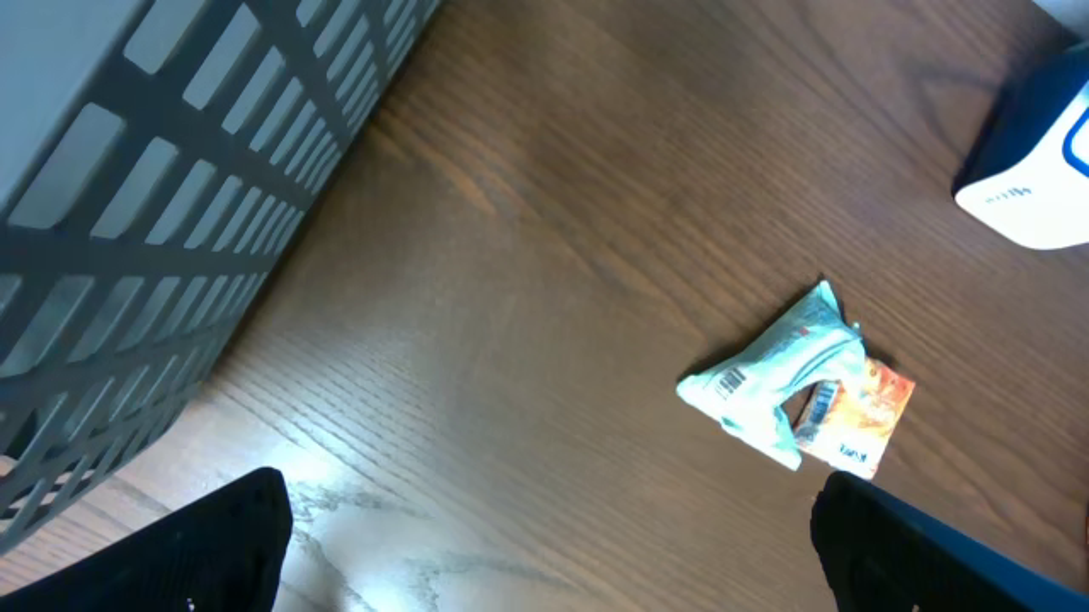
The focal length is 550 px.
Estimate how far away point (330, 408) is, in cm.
33.4
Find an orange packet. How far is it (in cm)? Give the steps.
Position in the image: (848, 417)
Opposite edges: (829, 463), (875, 360)
Size in pixels = sqrt((875 - 829)^2 + (463 - 360)^2) = 113 px
Real size: about 7.5 cm
Distance from the camera = focal length * real size / size in pixels = 550 * 7.5 / 113 = 36.5 cm
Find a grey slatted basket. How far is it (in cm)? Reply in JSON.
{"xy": [157, 203], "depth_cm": 14.5}
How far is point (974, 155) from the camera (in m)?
0.41
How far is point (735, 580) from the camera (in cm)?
37.9
